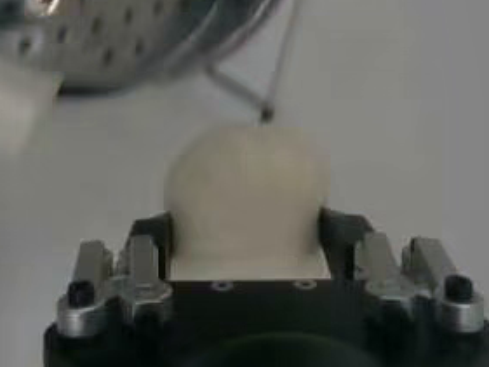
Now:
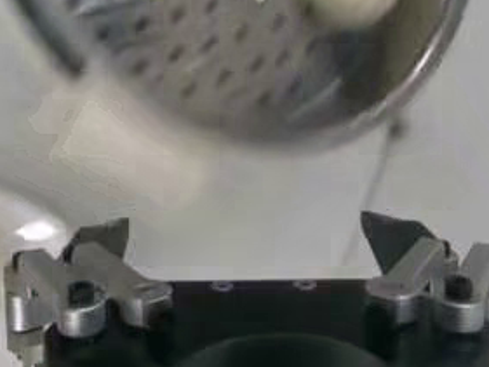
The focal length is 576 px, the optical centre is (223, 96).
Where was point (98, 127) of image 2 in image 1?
out of view
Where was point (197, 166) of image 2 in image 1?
[22, 104]
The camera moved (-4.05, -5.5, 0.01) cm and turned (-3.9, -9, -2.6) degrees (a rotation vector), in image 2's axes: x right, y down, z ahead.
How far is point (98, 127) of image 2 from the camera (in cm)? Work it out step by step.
Match in image 1: out of view, so can't triangulate
Estimated depth ≈ 27.3 cm
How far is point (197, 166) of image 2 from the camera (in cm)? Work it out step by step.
Match in image 1: (22, 104)
Lens distortion: small
Without the rotation = (22, 104) rotated by (3.9, 9, 2.6) degrees = (119, 58)
Parallax in y = 58 − 166 = -108 px
Pixels from centre = 58 − 96 = -38 px
Depth = (focal length × move down − pixels from centre × move ahead) / parallax = (576 × (-5.5) − (-38) × 0.01) / (-108) = (-3168 − (-0.38)) / (-108) = -3167.62 / (-108) = 29.3 cm
